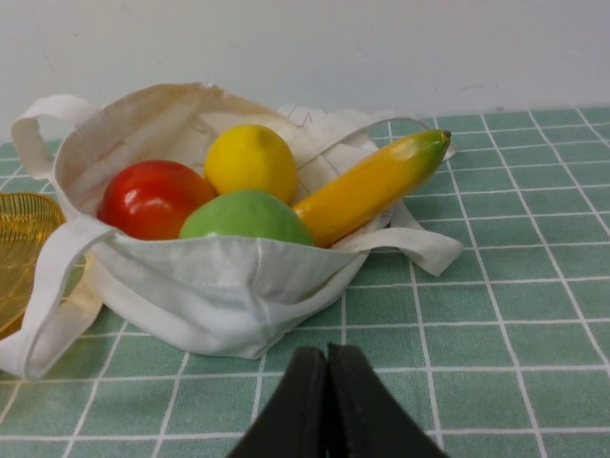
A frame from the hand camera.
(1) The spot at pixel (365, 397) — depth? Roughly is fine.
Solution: 9 centimetres
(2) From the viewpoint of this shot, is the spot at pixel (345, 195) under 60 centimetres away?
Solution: yes
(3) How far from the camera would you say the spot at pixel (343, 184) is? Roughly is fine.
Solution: 38 centimetres
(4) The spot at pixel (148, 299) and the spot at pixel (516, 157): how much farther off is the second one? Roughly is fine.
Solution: 20 centimetres
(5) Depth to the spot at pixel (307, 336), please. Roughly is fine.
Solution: 34 centimetres
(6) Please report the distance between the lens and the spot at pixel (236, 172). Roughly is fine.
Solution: 38 centimetres
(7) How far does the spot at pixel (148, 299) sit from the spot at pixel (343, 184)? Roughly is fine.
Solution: 15 centimetres
